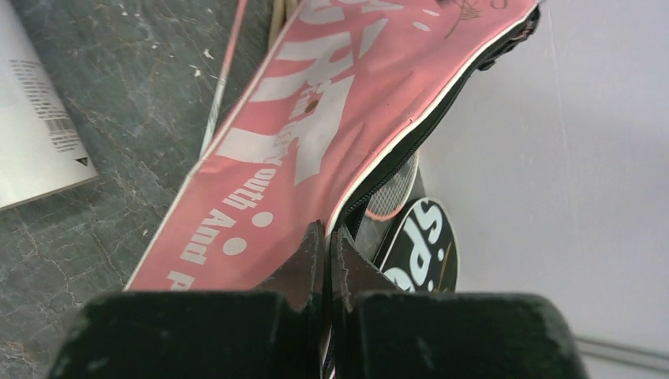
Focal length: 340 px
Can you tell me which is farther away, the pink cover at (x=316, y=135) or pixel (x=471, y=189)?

pixel (x=471, y=189)

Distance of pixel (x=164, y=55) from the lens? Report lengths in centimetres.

31.0 centimetres

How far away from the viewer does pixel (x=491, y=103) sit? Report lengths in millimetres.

558 millimetres

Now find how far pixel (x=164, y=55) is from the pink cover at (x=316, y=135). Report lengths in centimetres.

20.9 centimetres

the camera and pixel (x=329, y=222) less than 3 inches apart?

no

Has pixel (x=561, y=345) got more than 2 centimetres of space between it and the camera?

yes

